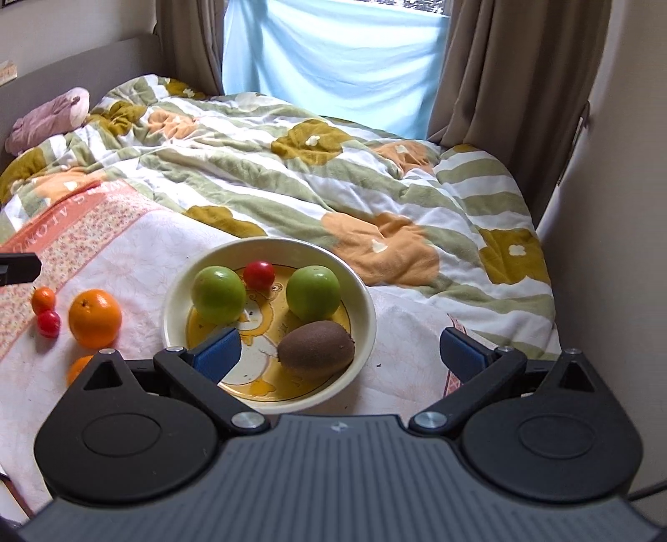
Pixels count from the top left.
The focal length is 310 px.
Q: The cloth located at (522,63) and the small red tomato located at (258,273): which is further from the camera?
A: The cloth.
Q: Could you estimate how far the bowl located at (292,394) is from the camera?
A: It's roughly 9.5 inches from the lens.
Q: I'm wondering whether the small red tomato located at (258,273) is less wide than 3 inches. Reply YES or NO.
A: YES.
